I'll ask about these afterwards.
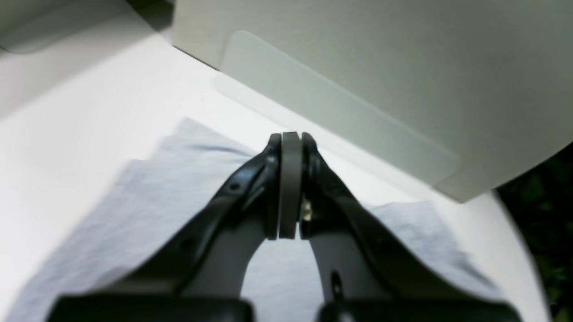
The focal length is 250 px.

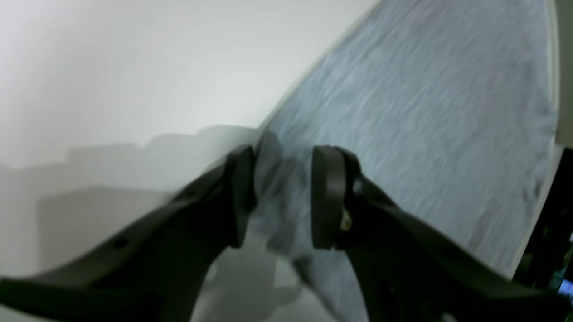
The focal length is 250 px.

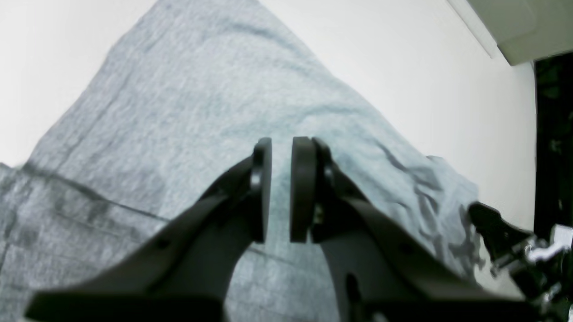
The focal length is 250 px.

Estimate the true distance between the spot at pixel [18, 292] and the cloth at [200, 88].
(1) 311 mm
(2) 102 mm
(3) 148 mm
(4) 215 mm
4
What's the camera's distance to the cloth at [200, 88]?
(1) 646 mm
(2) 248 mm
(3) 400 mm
2
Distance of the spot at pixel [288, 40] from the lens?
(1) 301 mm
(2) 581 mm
1
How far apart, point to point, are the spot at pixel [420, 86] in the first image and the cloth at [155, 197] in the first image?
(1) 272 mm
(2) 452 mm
2
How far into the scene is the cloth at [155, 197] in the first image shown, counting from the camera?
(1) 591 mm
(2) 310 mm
2
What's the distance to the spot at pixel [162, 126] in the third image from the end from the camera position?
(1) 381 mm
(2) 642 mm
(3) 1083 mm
1
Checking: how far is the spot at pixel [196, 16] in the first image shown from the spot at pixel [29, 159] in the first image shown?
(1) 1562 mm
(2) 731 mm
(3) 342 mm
3
